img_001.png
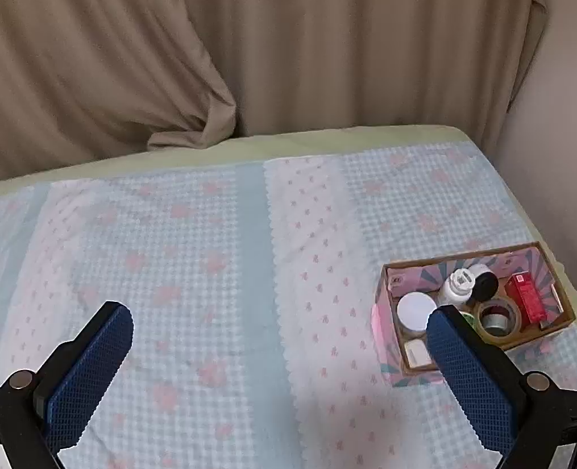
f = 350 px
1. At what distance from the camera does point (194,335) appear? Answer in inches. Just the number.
22.0
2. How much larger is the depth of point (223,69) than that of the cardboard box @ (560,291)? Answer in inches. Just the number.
13.7
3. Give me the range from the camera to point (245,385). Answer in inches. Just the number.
19.8
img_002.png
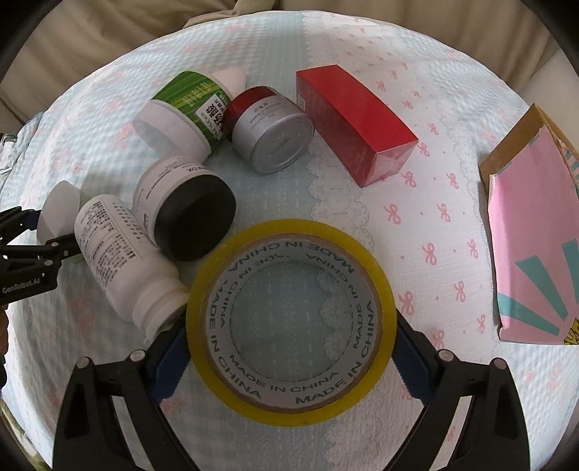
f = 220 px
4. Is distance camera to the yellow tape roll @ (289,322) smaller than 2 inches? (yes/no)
no
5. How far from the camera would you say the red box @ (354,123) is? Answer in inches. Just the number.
4.3
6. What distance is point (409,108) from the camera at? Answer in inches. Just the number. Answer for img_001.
38.0
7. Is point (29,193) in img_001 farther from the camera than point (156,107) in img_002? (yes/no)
yes
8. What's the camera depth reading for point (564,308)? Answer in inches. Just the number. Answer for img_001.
17.0
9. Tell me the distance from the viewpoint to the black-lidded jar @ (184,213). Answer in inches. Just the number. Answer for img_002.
3.7
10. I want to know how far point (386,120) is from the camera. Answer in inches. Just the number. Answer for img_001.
39.1
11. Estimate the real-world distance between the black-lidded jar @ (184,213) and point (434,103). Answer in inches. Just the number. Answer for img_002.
9.8
